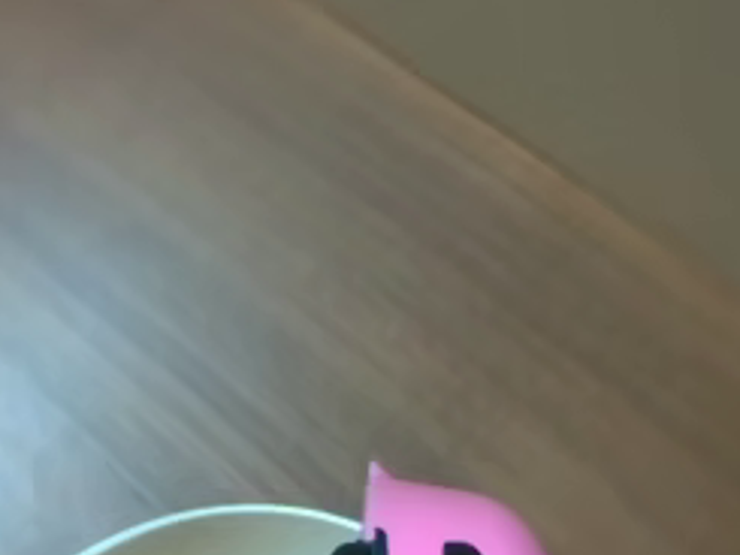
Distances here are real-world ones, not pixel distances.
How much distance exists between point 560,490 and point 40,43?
0.383m

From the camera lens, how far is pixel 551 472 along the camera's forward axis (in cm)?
42.5

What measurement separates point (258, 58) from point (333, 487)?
27.4 cm

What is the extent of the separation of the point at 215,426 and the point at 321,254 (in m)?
0.106

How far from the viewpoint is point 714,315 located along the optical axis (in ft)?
1.580

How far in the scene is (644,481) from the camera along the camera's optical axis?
0.425 meters

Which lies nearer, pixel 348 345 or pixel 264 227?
pixel 348 345

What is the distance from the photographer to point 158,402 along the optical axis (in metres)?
0.432

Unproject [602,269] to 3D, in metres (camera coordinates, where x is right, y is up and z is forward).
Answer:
(0.119, 0.004, 0.494)

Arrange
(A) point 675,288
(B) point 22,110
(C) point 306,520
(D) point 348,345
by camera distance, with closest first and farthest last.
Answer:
1. (C) point 306,520
2. (D) point 348,345
3. (A) point 675,288
4. (B) point 22,110

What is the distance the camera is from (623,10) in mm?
445

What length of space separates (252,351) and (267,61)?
0.201 m

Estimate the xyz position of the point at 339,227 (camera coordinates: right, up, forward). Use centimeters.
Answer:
(-1.5, 2.6, 49.9)

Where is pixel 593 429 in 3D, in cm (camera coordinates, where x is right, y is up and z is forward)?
(10.1, -6.8, 43.9)

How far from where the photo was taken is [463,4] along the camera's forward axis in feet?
1.694

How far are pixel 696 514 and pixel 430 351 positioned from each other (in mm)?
136

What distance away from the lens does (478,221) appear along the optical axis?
508 mm

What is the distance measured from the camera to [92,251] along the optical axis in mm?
478

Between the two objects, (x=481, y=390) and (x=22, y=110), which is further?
(x=22, y=110)

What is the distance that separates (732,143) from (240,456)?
0.262 m

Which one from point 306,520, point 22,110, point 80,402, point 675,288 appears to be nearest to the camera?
point 306,520

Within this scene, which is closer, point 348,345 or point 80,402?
point 80,402

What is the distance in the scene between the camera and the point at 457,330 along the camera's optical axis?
0.466 meters
